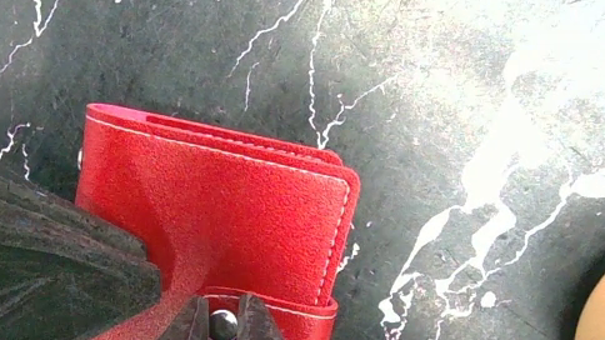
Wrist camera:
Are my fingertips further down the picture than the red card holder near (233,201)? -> Yes.
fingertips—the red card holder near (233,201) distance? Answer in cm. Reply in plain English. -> Distance from the fingertips to the red card holder: 3.0 centimeters.
